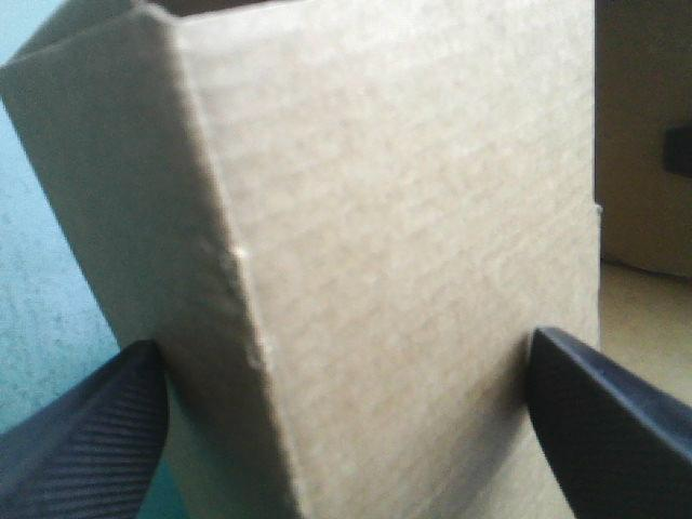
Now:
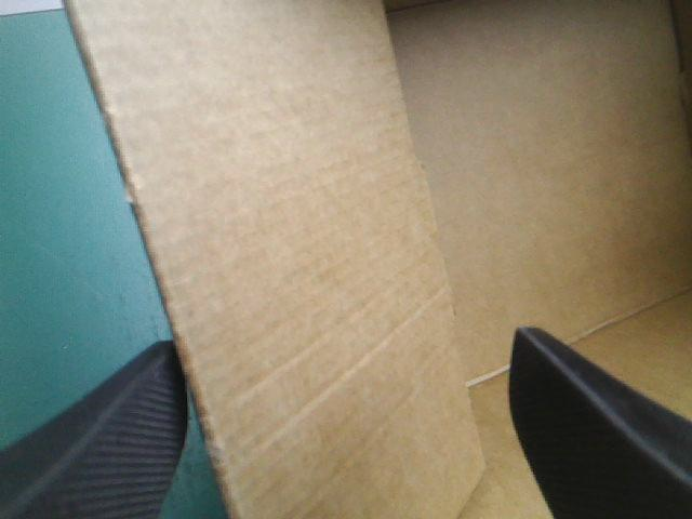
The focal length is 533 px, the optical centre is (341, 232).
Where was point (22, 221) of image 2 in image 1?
out of view
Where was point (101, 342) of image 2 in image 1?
out of view
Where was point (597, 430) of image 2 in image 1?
on the gripper
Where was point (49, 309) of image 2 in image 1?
out of view
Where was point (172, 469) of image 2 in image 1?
on the gripper
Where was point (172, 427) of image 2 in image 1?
on the gripper
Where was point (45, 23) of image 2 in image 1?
out of view
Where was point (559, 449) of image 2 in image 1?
on the gripper
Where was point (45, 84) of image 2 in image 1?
out of view
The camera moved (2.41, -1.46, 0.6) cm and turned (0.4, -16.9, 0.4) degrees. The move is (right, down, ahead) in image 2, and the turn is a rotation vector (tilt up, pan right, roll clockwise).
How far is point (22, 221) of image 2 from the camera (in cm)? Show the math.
Same point in image 1: out of view, so can't triangulate
Depth by eye ≈ 37.8 cm
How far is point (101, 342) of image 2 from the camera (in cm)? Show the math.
Same point in image 1: out of view, so can't triangulate
Depth by eye ≈ 35.1 cm
